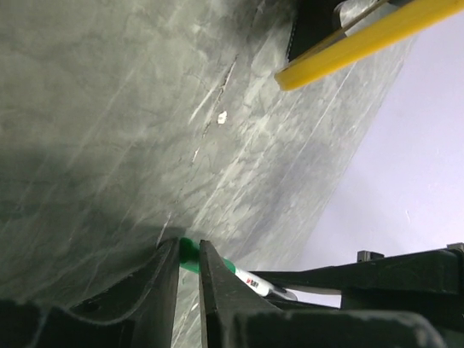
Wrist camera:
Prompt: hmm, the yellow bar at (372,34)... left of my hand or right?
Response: The yellow bar at (372,34)? right.

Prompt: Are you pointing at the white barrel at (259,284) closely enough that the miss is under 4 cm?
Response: no

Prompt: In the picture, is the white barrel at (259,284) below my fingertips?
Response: Yes.

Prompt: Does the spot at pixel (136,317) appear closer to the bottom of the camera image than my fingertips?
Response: Yes.

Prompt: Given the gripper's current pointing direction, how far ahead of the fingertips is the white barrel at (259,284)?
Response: 1.4 cm or so.

